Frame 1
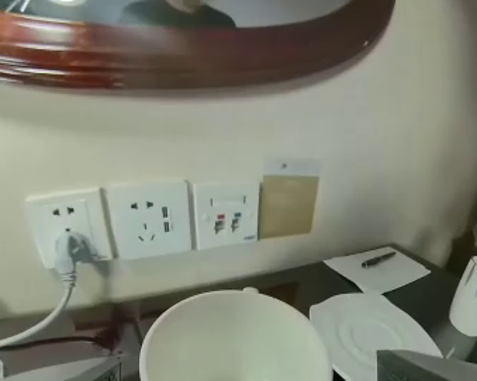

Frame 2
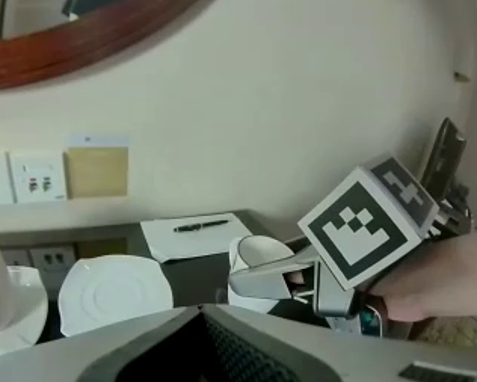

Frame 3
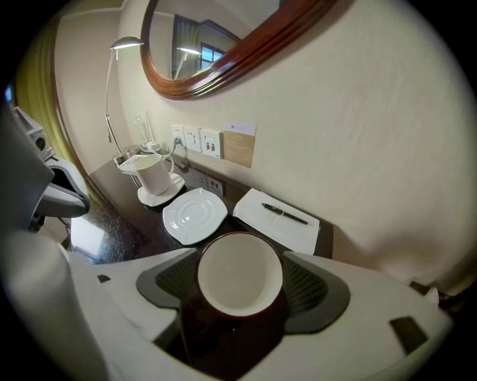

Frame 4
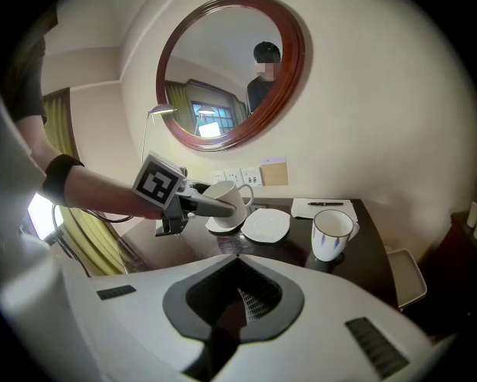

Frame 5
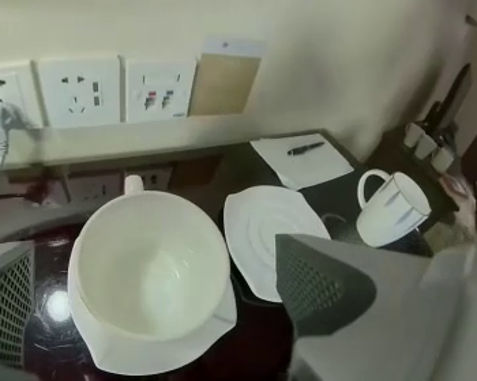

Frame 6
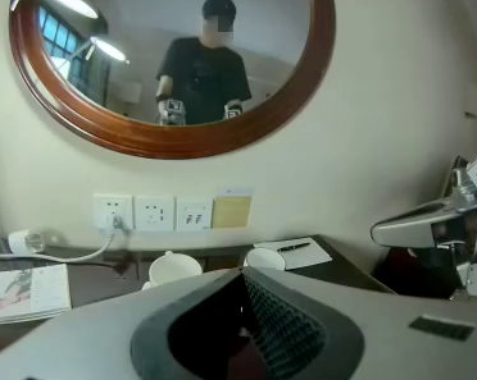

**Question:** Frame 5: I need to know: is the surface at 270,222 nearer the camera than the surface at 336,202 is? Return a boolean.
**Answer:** true

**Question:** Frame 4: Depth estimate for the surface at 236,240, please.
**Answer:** It's about 32.6 cm away.

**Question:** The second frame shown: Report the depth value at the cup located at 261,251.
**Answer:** Roughly 29.5 cm.

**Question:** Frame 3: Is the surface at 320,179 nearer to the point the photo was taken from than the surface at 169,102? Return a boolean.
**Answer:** true

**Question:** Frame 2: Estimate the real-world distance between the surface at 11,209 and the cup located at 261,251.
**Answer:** 41.6 cm

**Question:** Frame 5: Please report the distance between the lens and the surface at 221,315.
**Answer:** Depth: 18.1 cm.

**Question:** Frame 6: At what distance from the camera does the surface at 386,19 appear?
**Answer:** I'd estimate 44.7 cm.

